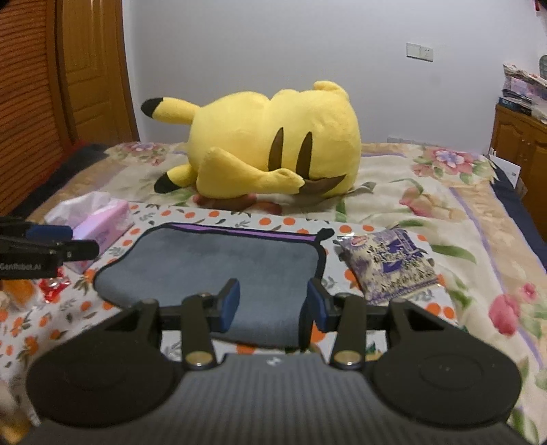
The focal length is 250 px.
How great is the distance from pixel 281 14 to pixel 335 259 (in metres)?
1.486

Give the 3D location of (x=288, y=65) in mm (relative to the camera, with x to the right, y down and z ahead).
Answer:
(79, -948, 1296)

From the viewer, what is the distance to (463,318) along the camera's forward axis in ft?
0.818

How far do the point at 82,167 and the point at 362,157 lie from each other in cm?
93.3

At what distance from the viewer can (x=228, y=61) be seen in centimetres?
134.0

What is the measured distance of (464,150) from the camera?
50.24 inches

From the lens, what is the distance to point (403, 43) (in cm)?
103.7

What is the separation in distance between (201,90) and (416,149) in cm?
139.7

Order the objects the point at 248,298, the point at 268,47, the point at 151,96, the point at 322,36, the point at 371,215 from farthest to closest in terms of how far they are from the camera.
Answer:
the point at 151,96, the point at 268,47, the point at 322,36, the point at 371,215, the point at 248,298

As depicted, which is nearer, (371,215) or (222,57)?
(371,215)

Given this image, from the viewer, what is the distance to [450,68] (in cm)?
102.0

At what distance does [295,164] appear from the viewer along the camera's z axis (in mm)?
479

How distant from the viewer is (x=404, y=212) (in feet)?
1.563

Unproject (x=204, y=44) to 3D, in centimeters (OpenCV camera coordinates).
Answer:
(-45.3, -116.5, 128.7)

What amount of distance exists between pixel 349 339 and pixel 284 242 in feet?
1.025

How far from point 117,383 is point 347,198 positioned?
0.536 m

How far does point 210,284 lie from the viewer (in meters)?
0.305

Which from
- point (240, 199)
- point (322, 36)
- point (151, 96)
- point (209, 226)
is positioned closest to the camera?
point (209, 226)

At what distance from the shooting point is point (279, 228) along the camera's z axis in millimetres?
425

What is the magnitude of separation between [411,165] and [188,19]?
5.301ft

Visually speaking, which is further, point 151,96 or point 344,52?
point 151,96

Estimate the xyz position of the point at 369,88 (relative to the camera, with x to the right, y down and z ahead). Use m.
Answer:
(0.553, -0.805, 1.260)

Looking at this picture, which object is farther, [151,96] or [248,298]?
[151,96]
